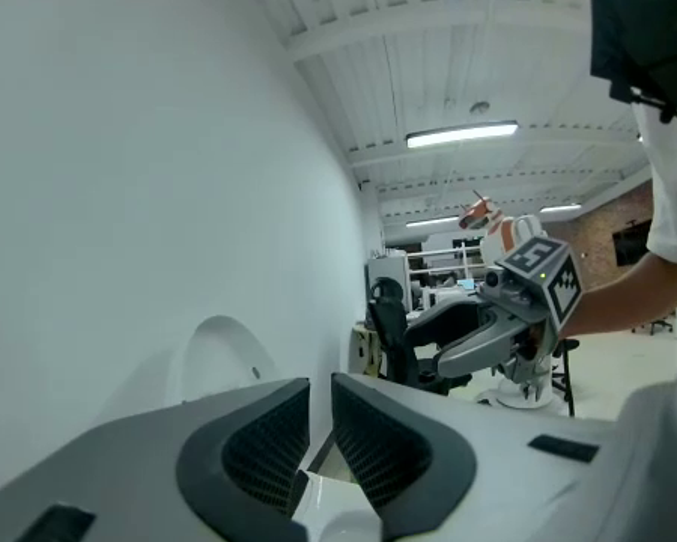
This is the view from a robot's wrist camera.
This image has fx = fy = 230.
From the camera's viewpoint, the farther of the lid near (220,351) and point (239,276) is point (239,276).
